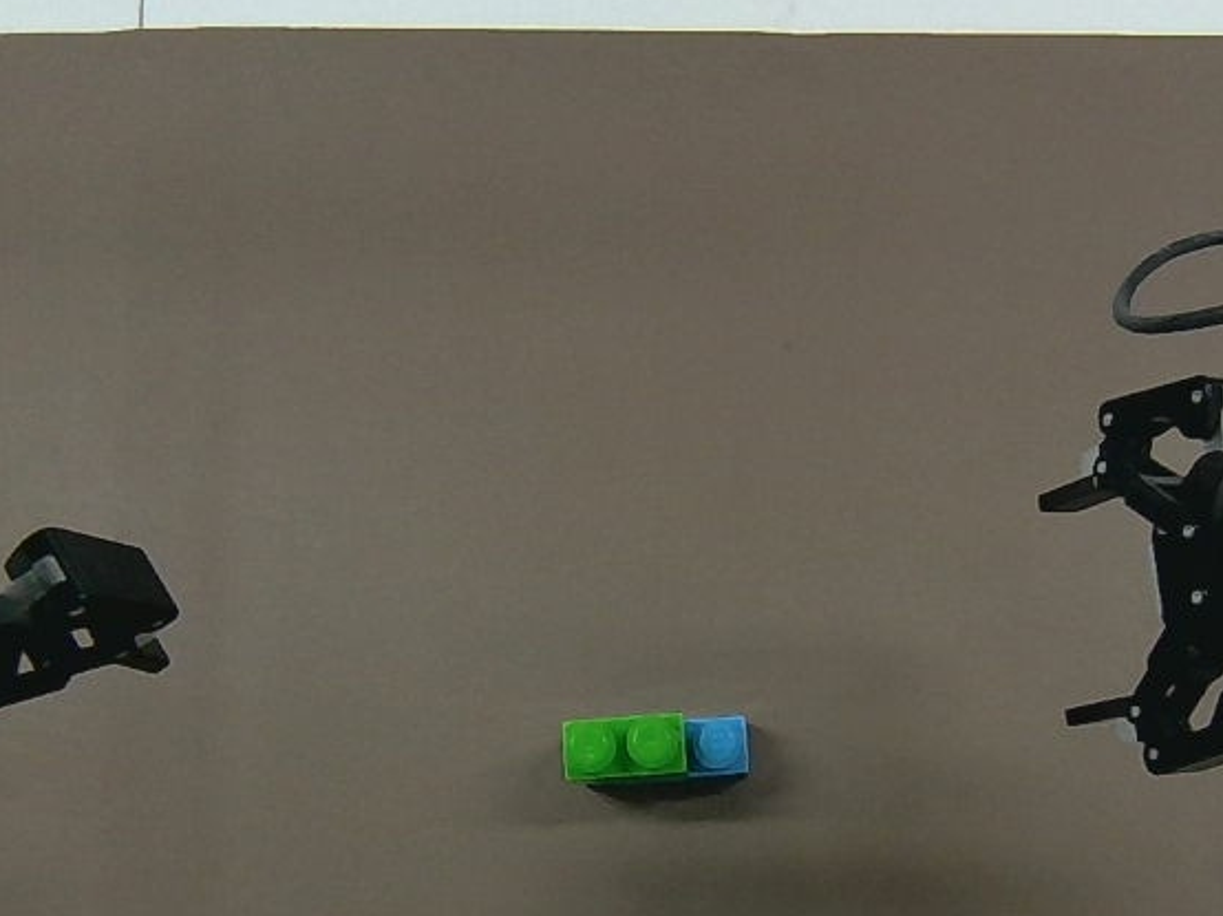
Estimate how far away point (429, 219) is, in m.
0.894
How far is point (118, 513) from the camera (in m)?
0.858
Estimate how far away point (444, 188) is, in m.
0.892
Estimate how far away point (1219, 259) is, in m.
0.886
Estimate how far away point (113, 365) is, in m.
0.876
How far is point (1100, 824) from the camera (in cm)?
84.9
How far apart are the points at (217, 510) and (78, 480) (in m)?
0.082
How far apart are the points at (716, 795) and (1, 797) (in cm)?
40.0
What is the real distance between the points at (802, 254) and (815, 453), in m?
0.119
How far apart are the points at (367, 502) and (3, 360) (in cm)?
22.8
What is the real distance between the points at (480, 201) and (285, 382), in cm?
15.5
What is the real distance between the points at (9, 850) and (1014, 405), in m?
0.621
